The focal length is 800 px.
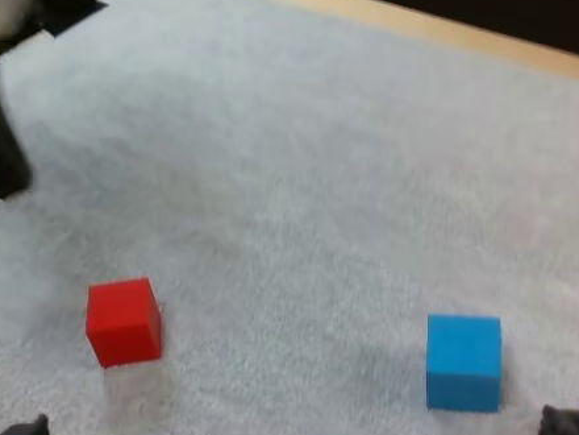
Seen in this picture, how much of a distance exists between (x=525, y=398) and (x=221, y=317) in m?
0.20

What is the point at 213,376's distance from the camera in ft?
1.64

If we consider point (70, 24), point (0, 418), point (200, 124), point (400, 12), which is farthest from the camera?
point (70, 24)

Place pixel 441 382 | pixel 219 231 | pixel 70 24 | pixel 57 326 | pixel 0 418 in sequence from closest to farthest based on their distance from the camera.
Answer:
pixel 441 382, pixel 0 418, pixel 57 326, pixel 219 231, pixel 70 24

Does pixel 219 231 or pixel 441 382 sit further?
pixel 219 231

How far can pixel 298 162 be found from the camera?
0.64 meters

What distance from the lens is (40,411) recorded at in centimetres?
49.5

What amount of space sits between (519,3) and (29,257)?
606 millimetres

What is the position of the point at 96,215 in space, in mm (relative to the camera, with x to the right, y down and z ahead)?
(-151, -2, 621)

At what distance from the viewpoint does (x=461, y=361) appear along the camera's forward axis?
44.6 cm

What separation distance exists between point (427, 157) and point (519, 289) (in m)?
0.14

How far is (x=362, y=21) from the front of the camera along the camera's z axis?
30.46 inches

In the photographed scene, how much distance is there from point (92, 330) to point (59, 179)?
0.685 ft

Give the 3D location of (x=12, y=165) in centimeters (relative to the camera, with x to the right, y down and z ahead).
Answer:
(-15.2, -2.9, 43.7)

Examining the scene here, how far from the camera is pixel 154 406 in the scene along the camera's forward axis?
1.602 feet

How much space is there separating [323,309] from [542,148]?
0.722 ft

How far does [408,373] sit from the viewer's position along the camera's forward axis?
0.49 m

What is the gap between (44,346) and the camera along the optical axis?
53.3cm

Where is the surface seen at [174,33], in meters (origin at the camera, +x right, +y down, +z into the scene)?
(-0.114, -0.182, 0.800)

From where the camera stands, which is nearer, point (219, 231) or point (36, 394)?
point (36, 394)

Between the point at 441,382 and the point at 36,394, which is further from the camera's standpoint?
the point at 36,394

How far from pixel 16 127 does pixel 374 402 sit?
42.7 centimetres

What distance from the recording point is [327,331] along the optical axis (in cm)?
51.6
